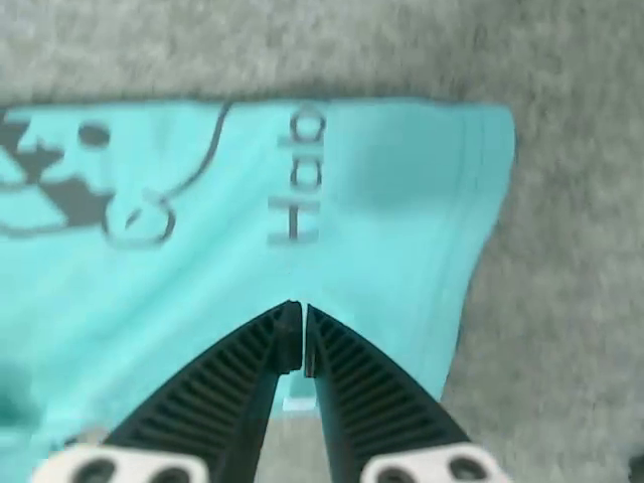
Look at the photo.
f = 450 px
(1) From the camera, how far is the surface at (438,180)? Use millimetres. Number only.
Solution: 172
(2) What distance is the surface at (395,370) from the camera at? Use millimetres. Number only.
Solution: 102
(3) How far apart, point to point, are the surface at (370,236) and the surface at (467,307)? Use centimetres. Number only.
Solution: 5.9
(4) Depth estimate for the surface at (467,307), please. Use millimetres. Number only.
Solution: 197
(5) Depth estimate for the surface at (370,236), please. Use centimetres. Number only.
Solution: 17.3
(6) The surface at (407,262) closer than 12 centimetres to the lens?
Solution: no
